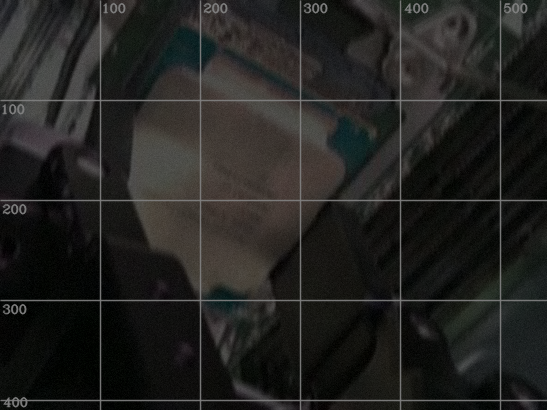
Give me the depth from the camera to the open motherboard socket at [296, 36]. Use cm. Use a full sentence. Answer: Along the camera's viewing axis, the open motherboard socket at [296, 36] is 16.1 cm out.
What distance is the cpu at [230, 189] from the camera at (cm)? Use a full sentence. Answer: In camera coordinates, the cpu at [230, 189] has a depth of 14.7 cm.
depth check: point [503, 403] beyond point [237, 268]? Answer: no
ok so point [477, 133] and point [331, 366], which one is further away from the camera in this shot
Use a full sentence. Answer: Of point [477, 133] and point [331, 366], the one sitting further away is point [477, 133].
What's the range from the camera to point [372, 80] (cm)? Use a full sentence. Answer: The distance from the camera to point [372, 80] is 16.7 cm.
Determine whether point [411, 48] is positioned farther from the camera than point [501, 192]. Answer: no
